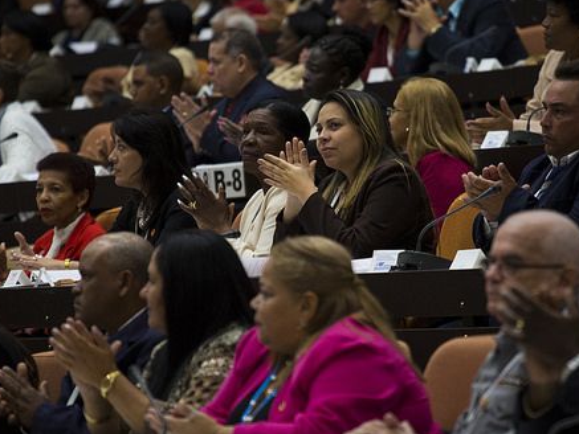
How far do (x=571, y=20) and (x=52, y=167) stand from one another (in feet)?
6.35

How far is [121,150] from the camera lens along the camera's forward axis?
10557 mm

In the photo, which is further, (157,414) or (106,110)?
(106,110)

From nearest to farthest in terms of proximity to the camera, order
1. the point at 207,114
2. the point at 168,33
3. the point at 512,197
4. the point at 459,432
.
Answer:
the point at 459,432, the point at 512,197, the point at 207,114, the point at 168,33

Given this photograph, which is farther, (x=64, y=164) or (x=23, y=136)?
(x=23, y=136)

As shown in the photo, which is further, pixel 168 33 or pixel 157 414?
pixel 168 33

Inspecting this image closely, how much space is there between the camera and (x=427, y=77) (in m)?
11.2

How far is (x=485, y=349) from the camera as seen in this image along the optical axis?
6611mm

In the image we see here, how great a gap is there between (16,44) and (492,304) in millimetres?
11783

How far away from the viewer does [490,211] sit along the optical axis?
8850 millimetres

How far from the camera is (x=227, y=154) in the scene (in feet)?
41.1

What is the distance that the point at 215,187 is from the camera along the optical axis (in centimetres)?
1159

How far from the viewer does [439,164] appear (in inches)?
409

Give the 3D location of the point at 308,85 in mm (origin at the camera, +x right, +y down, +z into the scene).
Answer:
(73, -520, 12714)

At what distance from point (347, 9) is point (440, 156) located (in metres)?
5.94

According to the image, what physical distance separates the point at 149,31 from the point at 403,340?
9018 mm

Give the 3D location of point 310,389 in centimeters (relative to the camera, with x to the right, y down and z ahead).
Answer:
(4, 33, 624)

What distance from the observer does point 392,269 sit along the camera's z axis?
8.55 metres

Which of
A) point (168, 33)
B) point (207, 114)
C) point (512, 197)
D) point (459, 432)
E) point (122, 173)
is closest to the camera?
point (459, 432)

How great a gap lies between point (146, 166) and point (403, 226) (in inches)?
61.2

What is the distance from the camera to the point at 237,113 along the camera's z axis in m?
12.8

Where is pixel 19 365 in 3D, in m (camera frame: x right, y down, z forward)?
(-0.65, 0.36, 7.73)

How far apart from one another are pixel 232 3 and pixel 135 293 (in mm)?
11511
